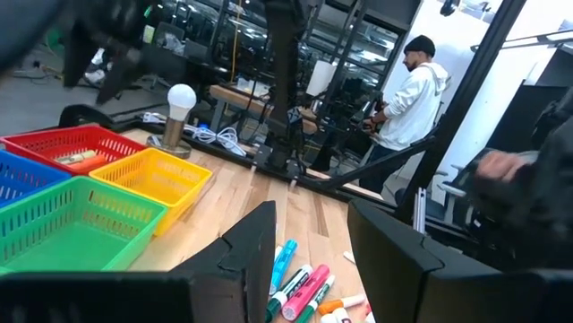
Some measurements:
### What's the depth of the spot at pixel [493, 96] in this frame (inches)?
131.4

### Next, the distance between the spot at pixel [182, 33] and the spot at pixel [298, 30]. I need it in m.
3.710

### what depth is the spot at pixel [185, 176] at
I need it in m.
0.494

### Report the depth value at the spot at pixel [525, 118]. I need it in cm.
233.9

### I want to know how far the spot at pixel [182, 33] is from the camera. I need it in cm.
369.1

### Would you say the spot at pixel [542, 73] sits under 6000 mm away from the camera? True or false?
True

